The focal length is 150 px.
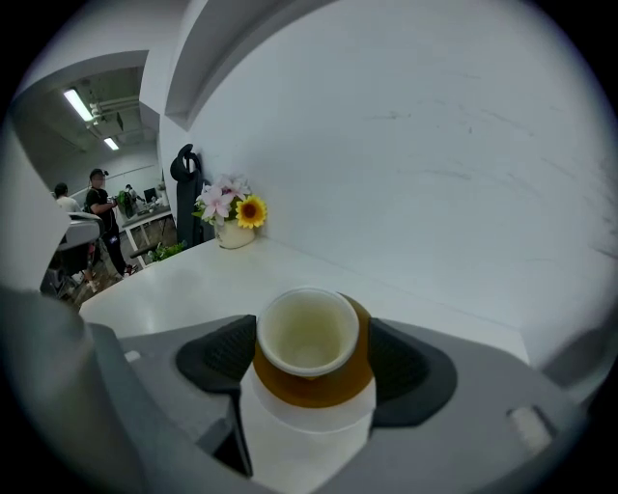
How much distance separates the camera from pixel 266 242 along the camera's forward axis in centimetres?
40.4

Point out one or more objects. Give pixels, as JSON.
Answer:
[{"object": "brown saucer", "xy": [315, 388]}, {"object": "pale cup", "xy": [306, 333]}]

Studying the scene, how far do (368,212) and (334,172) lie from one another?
89 mm

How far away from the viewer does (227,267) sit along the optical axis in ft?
0.999

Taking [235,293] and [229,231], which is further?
[229,231]

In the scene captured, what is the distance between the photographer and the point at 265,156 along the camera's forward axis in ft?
1.038

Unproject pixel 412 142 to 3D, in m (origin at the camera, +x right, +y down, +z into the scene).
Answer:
(0.133, -0.134, 0.142)

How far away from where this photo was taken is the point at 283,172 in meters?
0.300

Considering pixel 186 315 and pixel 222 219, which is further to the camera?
pixel 222 219

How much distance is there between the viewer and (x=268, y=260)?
32.5 centimetres

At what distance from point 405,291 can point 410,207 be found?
14.3 cm

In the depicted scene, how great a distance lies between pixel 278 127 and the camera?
0.852ft

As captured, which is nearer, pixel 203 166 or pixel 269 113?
pixel 269 113

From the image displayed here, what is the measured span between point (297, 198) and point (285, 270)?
0.509ft

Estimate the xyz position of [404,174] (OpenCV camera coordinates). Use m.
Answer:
(0.128, -0.097, 0.166)

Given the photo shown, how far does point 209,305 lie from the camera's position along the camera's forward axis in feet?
0.679

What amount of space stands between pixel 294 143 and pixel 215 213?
0.749 ft

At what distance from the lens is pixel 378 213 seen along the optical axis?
0.211 m
